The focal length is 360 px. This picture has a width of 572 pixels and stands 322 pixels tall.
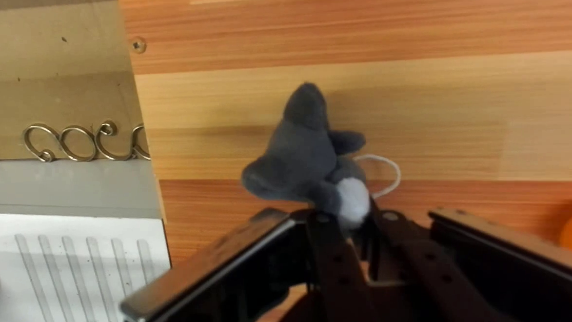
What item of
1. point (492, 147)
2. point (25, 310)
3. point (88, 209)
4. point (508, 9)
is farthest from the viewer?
point (25, 310)

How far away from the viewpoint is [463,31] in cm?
15.7

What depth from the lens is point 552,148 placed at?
169mm

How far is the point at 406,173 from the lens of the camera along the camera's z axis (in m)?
0.185

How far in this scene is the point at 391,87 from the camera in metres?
0.170

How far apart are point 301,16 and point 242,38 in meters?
0.030

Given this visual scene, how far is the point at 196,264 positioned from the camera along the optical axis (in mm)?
101

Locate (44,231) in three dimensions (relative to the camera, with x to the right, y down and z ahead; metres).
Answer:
(-0.165, 0.048, 0.241)

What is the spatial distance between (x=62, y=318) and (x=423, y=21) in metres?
0.316

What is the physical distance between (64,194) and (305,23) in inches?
8.66

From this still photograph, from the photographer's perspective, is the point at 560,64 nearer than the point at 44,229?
Yes

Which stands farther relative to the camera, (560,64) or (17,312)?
(17,312)

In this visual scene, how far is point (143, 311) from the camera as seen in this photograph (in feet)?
0.271

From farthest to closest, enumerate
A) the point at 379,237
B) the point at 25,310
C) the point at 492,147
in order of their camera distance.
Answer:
the point at 25,310 > the point at 492,147 > the point at 379,237

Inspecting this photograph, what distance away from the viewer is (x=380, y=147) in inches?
7.17

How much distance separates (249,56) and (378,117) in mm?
70

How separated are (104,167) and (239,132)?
18.7 centimetres

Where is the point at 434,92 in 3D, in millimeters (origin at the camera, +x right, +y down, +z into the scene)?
(69, -32, 168)

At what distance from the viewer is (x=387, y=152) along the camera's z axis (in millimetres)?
182

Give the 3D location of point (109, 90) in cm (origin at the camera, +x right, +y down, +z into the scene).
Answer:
(-14.9, -5.9, 30.1)

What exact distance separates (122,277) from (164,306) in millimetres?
193

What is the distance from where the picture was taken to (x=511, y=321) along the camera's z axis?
0.239 ft

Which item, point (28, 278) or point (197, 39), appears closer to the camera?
point (197, 39)
